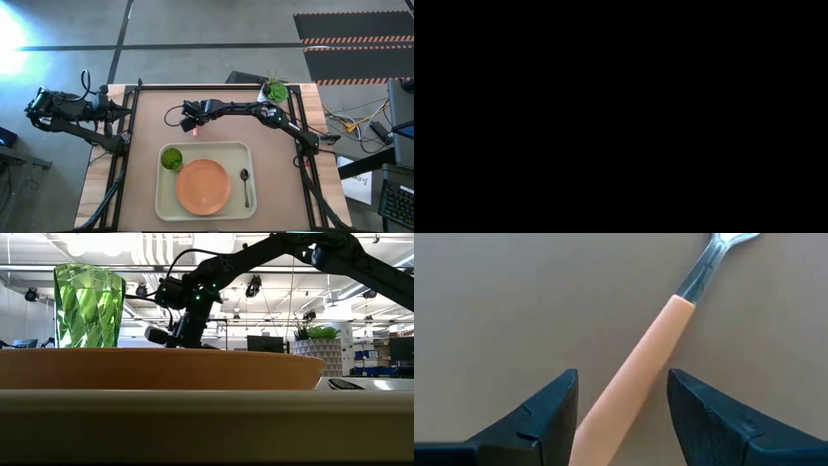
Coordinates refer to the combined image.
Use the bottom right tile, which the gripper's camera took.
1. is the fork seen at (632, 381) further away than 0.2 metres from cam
No.
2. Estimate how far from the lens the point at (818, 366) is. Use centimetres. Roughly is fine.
13 centimetres.
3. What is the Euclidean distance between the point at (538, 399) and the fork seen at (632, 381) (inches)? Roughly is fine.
2 inches.
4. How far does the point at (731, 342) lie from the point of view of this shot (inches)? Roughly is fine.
5 inches.
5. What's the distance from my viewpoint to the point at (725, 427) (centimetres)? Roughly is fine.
7 centimetres.
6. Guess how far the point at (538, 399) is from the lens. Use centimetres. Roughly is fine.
8 centimetres.
